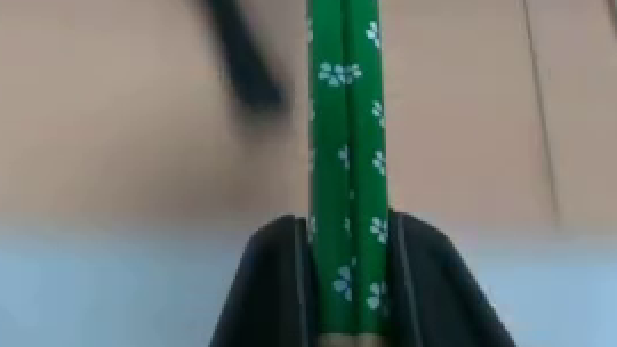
Seen from the camera, the point at column 270, row 181 lies at a depth of 28.8 cm.
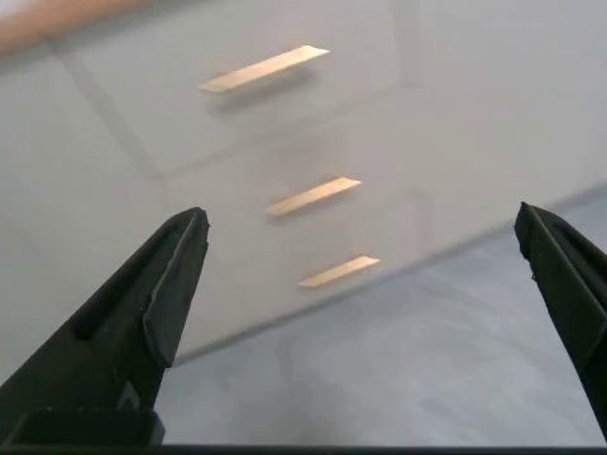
Seen from the camera, the point at column 229, row 316 lies at a depth of 88.9 cm.
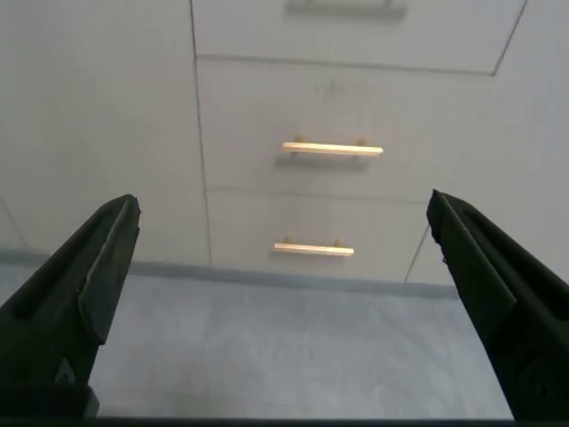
Seen from the camera, the point at column 170, row 123 lies at a depth of 60.0 cm.
